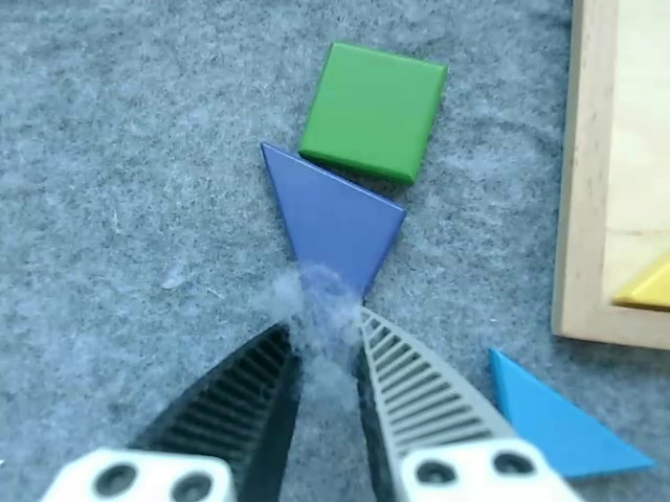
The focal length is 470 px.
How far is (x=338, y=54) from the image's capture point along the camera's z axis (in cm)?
13.6

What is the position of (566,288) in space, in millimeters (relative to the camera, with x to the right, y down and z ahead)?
(60, 10, 123)

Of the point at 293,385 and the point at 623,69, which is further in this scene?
the point at 623,69

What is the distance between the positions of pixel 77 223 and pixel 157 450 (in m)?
0.09

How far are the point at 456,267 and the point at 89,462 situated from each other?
0.10 meters

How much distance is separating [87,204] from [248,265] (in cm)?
5.5

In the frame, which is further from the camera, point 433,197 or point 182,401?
point 433,197

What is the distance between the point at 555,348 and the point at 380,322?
0.05 meters

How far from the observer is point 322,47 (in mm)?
147

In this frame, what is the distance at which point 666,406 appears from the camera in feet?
0.41

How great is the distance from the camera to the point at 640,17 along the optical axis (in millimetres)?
135

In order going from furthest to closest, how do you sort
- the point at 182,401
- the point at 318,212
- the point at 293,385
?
the point at 318,212, the point at 293,385, the point at 182,401

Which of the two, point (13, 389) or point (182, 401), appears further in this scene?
point (13, 389)

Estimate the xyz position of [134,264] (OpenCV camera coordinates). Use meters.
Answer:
(-0.060, 0.004, 0.143)

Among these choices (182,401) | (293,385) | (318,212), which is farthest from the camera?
(318,212)

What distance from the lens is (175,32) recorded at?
0.15m

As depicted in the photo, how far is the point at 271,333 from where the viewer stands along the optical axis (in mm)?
116

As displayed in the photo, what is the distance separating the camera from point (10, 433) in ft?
0.46

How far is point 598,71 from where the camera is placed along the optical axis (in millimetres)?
129

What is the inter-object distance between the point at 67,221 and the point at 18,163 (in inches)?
1.06

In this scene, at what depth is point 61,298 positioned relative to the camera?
144 millimetres

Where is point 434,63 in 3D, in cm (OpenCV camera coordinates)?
(3.0, -5.7, 14.3)

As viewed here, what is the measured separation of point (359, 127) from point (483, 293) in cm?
5.8
